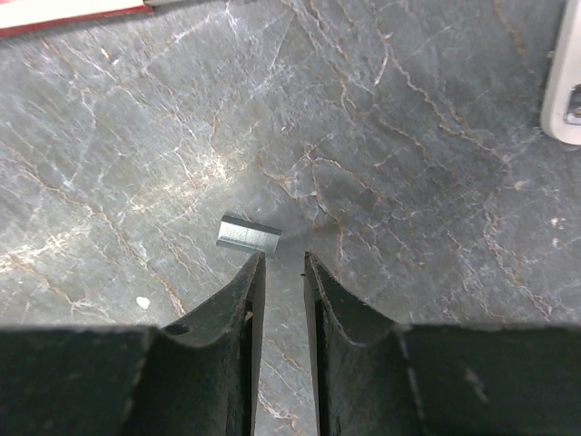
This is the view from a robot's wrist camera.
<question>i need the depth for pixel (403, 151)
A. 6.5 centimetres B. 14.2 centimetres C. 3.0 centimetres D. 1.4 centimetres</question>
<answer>B.</answer>
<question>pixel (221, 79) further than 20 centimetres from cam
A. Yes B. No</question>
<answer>B.</answer>
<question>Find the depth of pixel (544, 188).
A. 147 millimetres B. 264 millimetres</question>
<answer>A.</answer>
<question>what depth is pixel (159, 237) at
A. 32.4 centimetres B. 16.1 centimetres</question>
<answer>B.</answer>
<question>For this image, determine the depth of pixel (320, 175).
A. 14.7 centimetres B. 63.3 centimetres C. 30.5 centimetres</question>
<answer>A.</answer>
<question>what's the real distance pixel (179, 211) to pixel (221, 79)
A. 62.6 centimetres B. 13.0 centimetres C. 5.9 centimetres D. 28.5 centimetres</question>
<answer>C.</answer>
